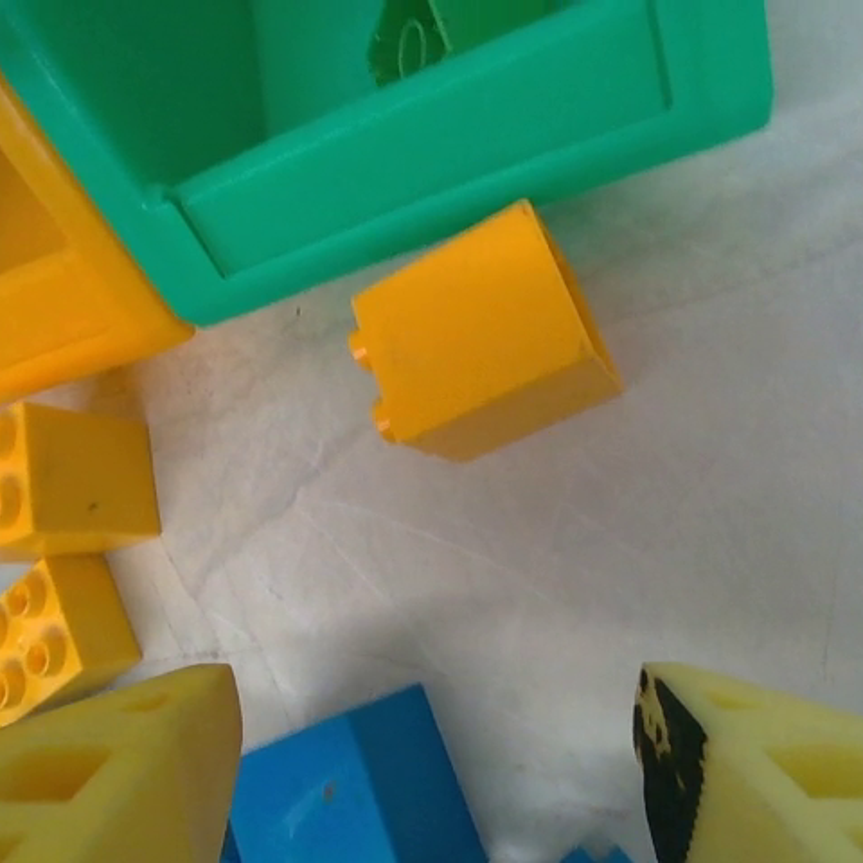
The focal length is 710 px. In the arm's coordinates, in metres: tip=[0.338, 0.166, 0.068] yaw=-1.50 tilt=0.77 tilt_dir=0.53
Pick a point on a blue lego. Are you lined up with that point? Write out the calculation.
Blue lego: pixel (346, 791)
Spot straight below the gripper: (544, 659)
Gap right in the image ≈ -0.028 m
Gap up in the image ≈ -0.020 m
Image right, in the arm's axes = (cos(yaw), sin(yaw)) = (cos(-1.50), sin(-1.50)) = (0.071, -0.997)
Image up, in the arm's axes = (-sin(yaw), cos(yaw)) = (0.997, 0.071)
Move = gap right × image right + gap up × image up = -0.028 × (0.071, -0.997) + (-0.020) × (0.997, 0.071) = (-0.022, 0.026) m
Goal = tip + move = (0.338, 0.166) + (-0.022, 0.026) = (0.316, 0.192) m
Length of the move = √((-0.022)² + 0.026²) = 0.034 m
Lined up (within 0.02 m)? 0.034 ≥ 0.02, so no
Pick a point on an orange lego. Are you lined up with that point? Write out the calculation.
Orange lego: pixel (479, 331)
Spot straight below the gripper: (544, 659)
Gap right in the image ≈ 0.000 m
Gap up in the image ≈ 0.058 m
Image right, in the arm's axes = (cos(yaw), sin(yaw)) = (cos(-1.50), sin(-1.50)) = (0.071, -0.997)
Image up, in the arm's axes = (-sin(yaw), cos(yaw)) = (0.997, 0.071)
Move = gap right × image right + gap up × image up = 0.000 × (0.071, -0.997) + 0.058 × (0.997, 0.071) = (0.058, 0.004) m
Goal = tip + move = (0.338, 0.166) + (0.058, 0.004) = (0.396, 0.170) m
Length of the move = √(0.058² + 0.004²) = 0.058 m
Lined up (within 0.02 m)? 0.058 ≥ 0.02, so no
